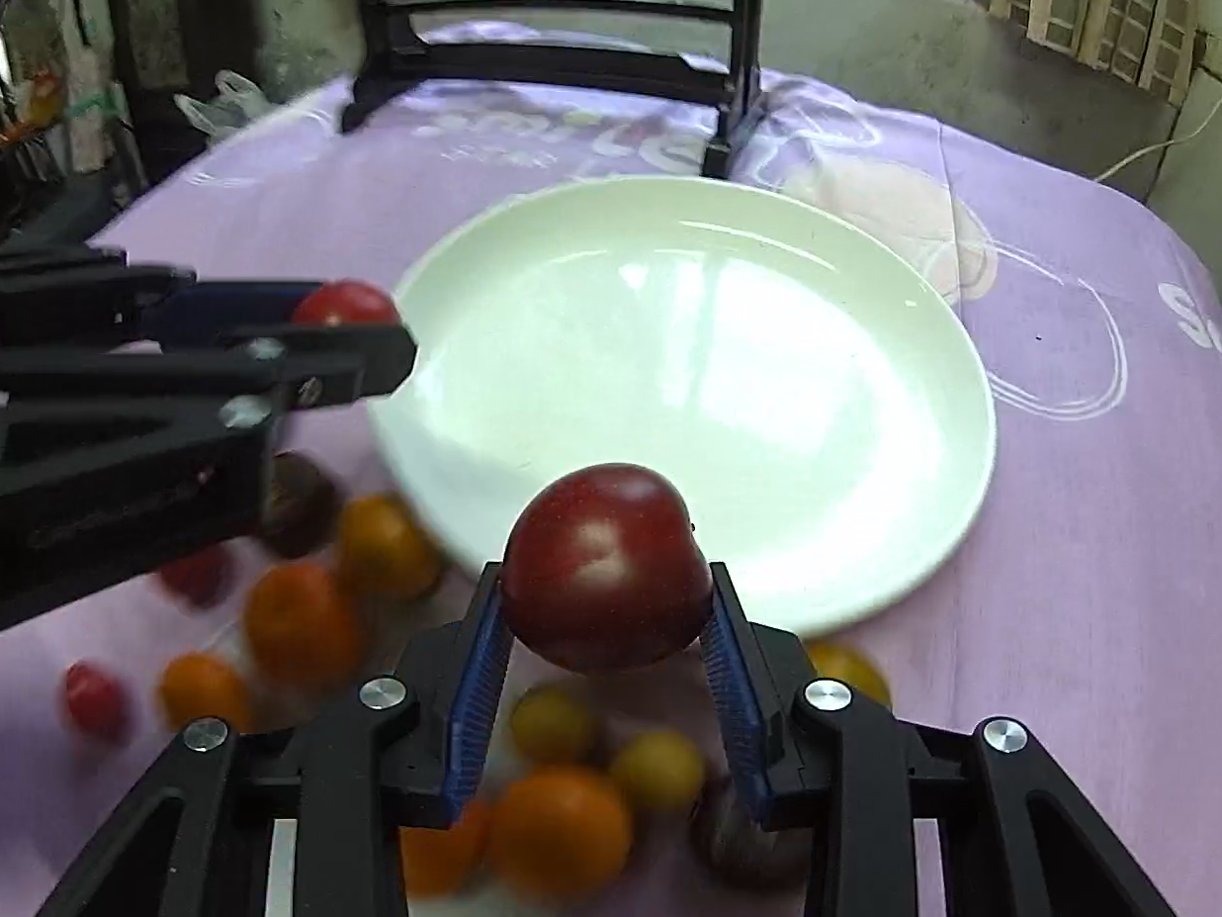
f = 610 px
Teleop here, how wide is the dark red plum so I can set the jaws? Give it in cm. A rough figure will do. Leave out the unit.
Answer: 4
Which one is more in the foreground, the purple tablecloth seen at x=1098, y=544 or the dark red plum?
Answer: dark red plum
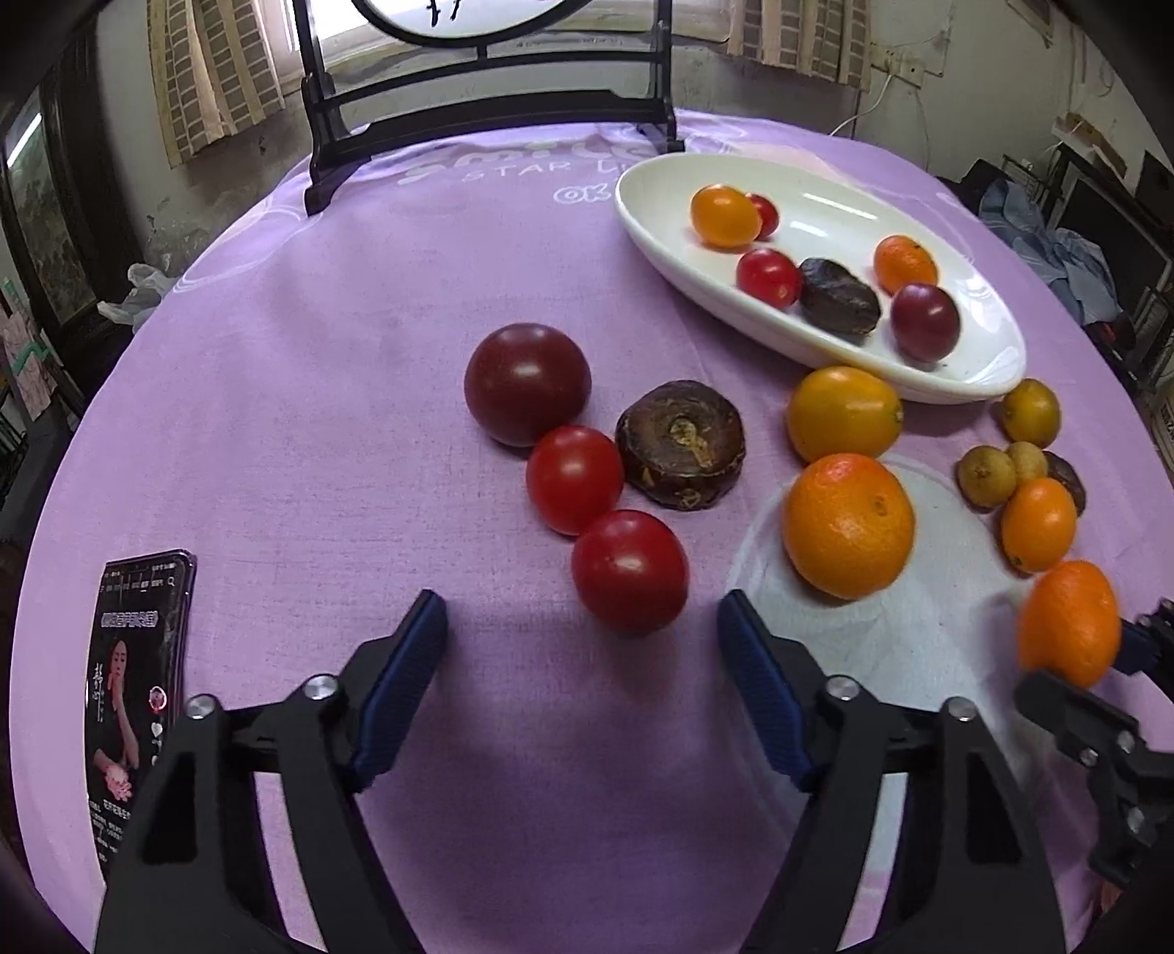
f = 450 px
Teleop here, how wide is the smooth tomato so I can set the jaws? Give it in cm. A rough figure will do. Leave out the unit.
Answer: 3
